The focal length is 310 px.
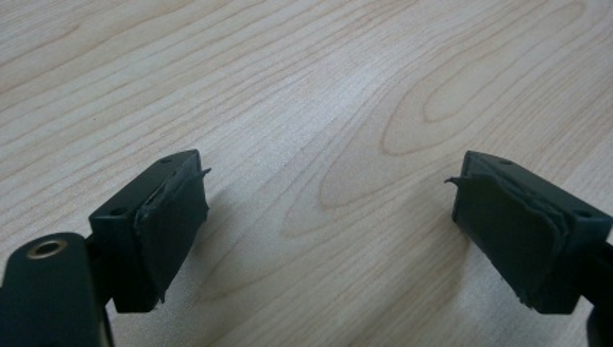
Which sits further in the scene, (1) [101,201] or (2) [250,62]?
(2) [250,62]

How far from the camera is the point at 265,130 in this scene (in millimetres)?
117

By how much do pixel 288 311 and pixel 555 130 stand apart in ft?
0.383

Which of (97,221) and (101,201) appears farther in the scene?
(101,201)

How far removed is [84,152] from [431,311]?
13.2 centimetres

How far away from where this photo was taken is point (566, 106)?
4.78 inches

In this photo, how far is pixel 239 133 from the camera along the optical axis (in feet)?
0.385

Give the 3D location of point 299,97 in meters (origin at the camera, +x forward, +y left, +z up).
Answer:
(0.123, 0.003, 0.030)

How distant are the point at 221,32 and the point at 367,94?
0.228 ft

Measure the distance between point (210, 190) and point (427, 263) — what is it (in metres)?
0.077

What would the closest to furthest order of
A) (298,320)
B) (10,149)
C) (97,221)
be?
1. (97,221)
2. (298,320)
3. (10,149)

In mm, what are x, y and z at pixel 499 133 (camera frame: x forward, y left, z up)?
(116, -72, 15)

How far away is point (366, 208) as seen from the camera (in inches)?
4.14

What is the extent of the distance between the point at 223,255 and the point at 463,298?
0.251ft

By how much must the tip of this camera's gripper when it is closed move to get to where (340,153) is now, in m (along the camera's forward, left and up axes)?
(0.001, -0.002, 0.009)

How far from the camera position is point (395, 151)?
0.371ft

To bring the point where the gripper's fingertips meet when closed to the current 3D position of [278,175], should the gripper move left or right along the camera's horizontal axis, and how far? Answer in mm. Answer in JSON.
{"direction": "left", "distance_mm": 20}

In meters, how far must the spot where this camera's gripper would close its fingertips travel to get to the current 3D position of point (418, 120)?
0.040

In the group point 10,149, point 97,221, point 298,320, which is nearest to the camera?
point 97,221

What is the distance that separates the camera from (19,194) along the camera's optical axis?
110 mm

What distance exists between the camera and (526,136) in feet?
0.380

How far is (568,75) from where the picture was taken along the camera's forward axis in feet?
0.419

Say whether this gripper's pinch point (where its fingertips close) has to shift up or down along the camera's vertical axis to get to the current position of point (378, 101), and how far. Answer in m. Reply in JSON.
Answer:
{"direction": "up", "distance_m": 0.030}

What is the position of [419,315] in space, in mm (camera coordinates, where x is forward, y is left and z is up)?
(96, -35, -44)

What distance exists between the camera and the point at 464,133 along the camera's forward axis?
0.116 meters

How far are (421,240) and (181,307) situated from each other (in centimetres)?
7.9
